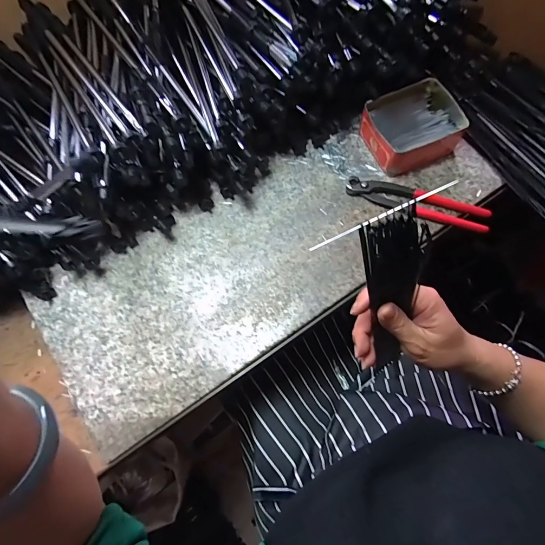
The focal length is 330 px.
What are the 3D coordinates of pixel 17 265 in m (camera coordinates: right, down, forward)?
(-0.296, -0.005, 0.419)

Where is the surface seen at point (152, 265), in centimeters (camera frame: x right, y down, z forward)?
(-15.7, -0.7, 46.0)

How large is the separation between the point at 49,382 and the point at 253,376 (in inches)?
10.52

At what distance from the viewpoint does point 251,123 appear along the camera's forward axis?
425 millimetres

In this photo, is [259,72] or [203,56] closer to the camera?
[259,72]

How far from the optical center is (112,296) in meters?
0.449

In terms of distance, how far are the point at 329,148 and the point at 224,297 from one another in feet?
0.902

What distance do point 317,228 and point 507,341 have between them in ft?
2.977

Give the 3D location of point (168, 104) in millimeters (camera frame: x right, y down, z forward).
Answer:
(-119, -194, 416)

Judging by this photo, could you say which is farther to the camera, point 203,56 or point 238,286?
point 203,56

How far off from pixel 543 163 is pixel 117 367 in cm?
62.7

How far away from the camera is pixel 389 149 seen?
44.7cm

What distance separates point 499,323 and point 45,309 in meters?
1.156

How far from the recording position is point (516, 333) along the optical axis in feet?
3.162

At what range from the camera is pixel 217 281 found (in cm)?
44.1

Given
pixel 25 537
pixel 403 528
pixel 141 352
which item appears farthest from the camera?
pixel 141 352

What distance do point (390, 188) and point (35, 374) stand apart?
527 millimetres

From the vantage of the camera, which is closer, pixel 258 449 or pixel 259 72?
pixel 259 72

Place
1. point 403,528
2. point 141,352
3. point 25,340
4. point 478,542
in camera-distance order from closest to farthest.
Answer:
point 478,542, point 403,528, point 141,352, point 25,340

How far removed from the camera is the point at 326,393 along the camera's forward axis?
1.804 ft

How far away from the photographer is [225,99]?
0.448 metres

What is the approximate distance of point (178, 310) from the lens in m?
0.432

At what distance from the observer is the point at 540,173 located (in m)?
0.436
